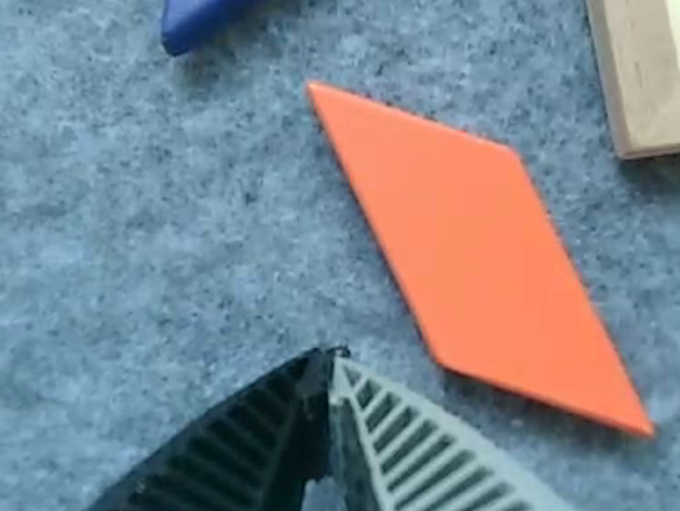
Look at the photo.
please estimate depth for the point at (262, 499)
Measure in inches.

3.7 in.

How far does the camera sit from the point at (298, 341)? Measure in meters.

0.133 m.

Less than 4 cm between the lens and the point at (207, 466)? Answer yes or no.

No.

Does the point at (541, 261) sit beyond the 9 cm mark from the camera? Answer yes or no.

Yes.

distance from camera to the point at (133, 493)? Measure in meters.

0.094 m.

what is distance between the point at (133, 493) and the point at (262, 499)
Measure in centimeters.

1.4 cm.

